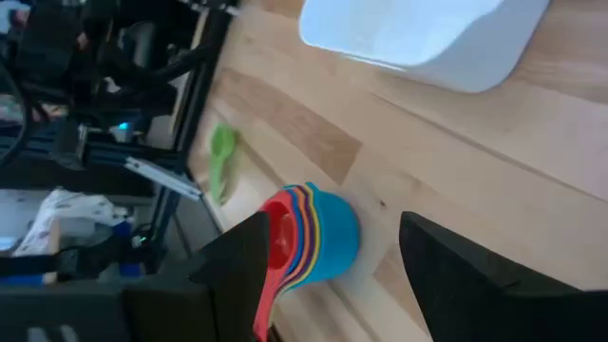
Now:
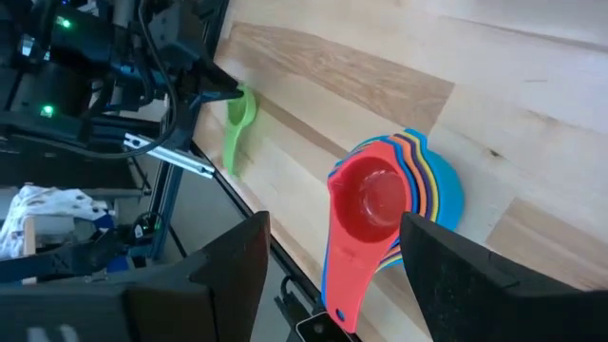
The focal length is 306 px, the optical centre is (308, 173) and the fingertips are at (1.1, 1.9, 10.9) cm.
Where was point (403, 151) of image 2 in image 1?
[299, 200]
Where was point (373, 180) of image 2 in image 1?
[287, 220]
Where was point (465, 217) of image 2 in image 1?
[362, 252]
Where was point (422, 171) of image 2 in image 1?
[310, 217]
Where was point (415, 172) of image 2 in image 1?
[304, 218]
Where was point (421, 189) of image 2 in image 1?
[308, 230]
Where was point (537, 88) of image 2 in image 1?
[411, 156]
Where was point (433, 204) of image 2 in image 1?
[317, 243]
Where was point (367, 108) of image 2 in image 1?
[305, 155]
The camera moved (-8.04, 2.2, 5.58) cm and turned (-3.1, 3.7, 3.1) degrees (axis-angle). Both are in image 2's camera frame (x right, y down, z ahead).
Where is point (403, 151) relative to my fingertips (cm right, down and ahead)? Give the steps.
Match in image 1: (299, 200)
Lens distortion: small
With the camera's turn undone = (299, 200) rotated by (3.1, -3.7, -3.1) degrees = (280, 184)
Shift in x = 280 − 403 = -123 px
Pixels from centre = 280 − 308 = -28 px
Depth = (focal length × move right − pixels from centre × move ahead) / shift = (306 × (-8.04) − (-28) × 5.58) / (-123) = (-2460.24 − (-156.24)) / (-123) = -2304 / (-123) = 18.7 cm
Right of the camera = (x − centre x) × depth / focal length = (403 − 308) × 18.7 / 306 = 5.8 cm
Down from the camera = (y − centre y) × depth / focal length = (151 − 173) × 18.7 / 306 = -1.3 cm
Offset = (right, down, depth) − fingertips = (5.8, -1.3, 18.7) − (1.1, 1.9, 10.9) = (4.7, -3.2, 7.8) cm
If I closed now, would that point be between the fingertips? no
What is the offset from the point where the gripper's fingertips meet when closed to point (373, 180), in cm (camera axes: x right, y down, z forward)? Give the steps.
Match in image 1: (287, 220)
Lens distortion: small
With the camera's turn undone = (287, 220) rotated by (3.1, -3.7, -3.1) degrees = (269, 205)
Shift in x = 269 − 373 = -104 px
Pixels from centre = 269 − 308 = -39 px
Depth = (focal length × move right − pixels from centre × move ahead) / shift = (306 × (-8.04) − (-39) × 5.58) / (-104) = (-2460.24 − (-217.62)) / (-104) = -2242.62 / (-104) = 21.6 cm
Right of the camera = (x − centre x) × depth / focal length = (373 − 308) × 21.6 / 306 = 4.6 cm
Down from the camera = (y − centre y) × depth / focal length = (180 − 173) × 21.6 / 306 = 0.5 cm
Offset = (right, down, depth) − fingertips = (4.6, 0.5, 21.6) − (1.1, 1.9, 10.9) = (3.5, -1.4, 10.7) cm
If I closed now, would that point be between the fingertips? no
